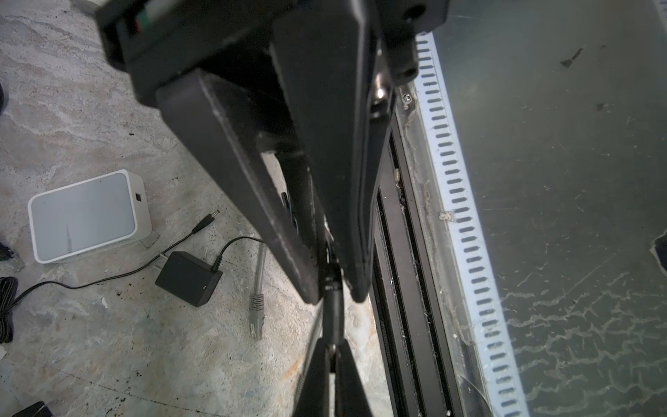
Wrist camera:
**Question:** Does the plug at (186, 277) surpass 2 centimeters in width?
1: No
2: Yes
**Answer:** 2

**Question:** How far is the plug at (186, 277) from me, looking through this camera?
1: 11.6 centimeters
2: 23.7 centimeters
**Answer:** 2

